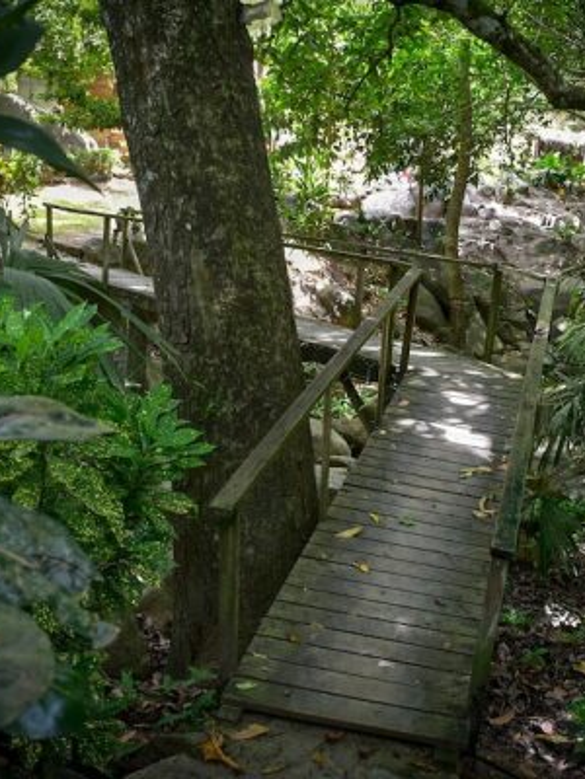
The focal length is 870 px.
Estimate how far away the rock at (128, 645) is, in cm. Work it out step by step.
Edge pixels: (132, 614), (131, 673)
Real size ~ 34.6 cm
Size in the image = sqrt((132 - 131)**2 + (673 - 614)**2) = 59 px
Depth = focal length * real size / size in the image = 870 * 34.6 / 59 = 510.2 cm
